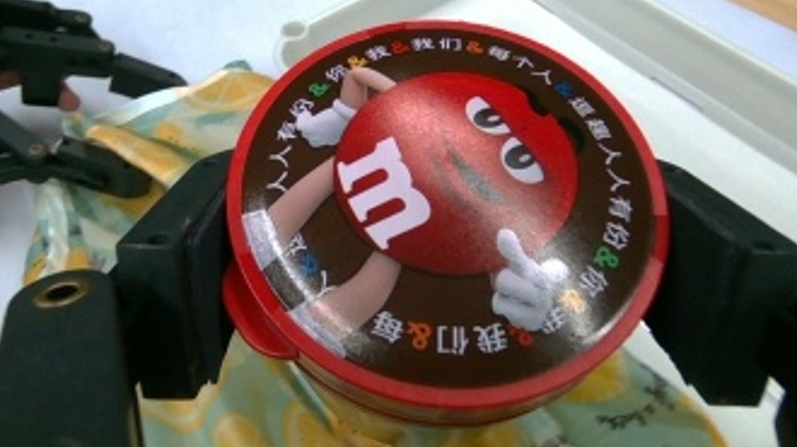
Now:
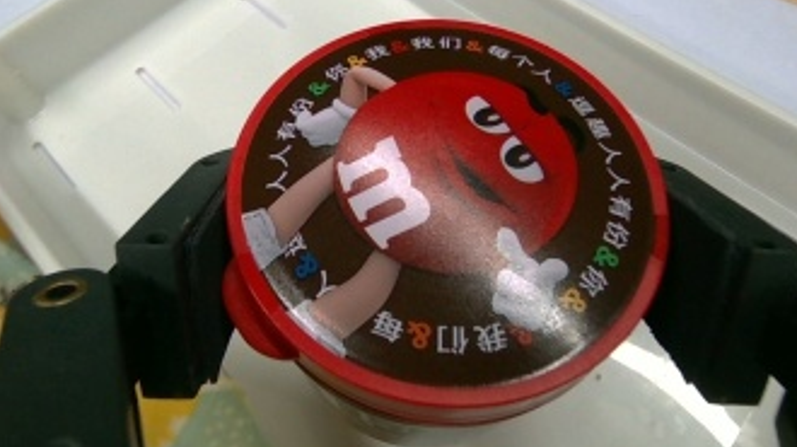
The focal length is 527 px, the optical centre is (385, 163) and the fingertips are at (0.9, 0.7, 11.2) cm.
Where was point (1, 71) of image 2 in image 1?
[309, 44]
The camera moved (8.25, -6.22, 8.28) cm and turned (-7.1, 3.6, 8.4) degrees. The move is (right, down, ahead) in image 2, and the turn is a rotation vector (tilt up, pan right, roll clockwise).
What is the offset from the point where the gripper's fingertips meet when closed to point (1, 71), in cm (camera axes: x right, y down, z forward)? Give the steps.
Same point in image 1: (309, 44)
Lens distortion: small
Without the rotation = (309, 44) rotated by (7.1, -3.6, -8.4) degrees = (249, -13)
Parallax in x = 249 - 1 = 248 px
Pixels from centre = 249 - 385 = -136 px
Depth = (focal length × move right - pixels from centre × move ahead) / parallax = (527 × 8.25 - (-136) × 8.28) / 248 = (4347.75 - (-1126.08)) / 248 = 5473.83 / 248 = 22.1 cm
Right of the camera ≈ -16.3 cm
Down from the camera ≈ -3.9 cm
Offset = (right, down, depth) - fingertips = (-16.3, -3.9, 22.1) - (0.9, 0.7, 11.2) = (-17.2, -4.6, 10.9) cm
Would the fingertips close on that exact spot? no
